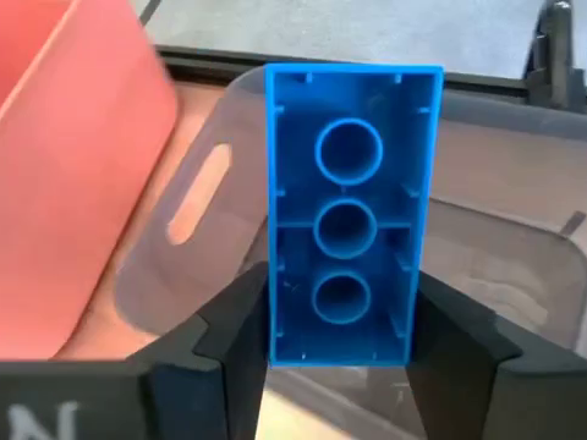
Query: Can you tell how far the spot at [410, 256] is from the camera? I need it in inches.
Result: around 3.3 inches
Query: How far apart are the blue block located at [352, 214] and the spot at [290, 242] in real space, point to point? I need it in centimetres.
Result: around 1.6 centimetres
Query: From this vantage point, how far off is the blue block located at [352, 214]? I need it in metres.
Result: around 0.091 metres
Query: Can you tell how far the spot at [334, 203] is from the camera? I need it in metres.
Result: around 0.081 metres
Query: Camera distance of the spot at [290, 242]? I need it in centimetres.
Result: around 9.2 centimetres
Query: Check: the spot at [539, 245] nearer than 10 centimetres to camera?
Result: nope
